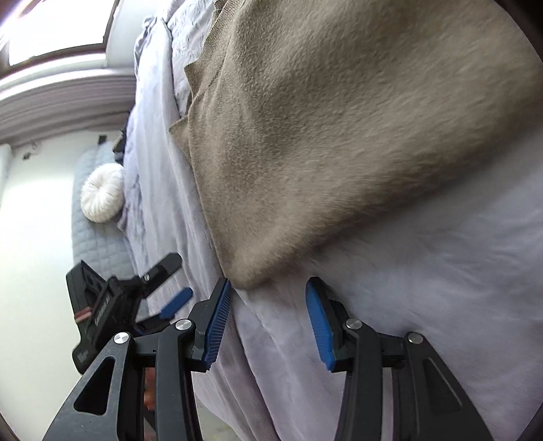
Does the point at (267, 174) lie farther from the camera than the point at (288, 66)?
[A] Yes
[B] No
[A] Yes

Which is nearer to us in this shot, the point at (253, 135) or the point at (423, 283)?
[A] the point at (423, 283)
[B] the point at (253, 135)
[A] the point at (423, 283)

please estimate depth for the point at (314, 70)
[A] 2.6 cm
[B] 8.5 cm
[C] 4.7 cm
[B] 8.5 cm

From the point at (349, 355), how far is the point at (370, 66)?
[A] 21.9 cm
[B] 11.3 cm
[B] 11.3 cm

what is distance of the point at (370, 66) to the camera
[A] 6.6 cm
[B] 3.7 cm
[A] 6.6 cm

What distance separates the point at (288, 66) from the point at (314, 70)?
1.8 cm

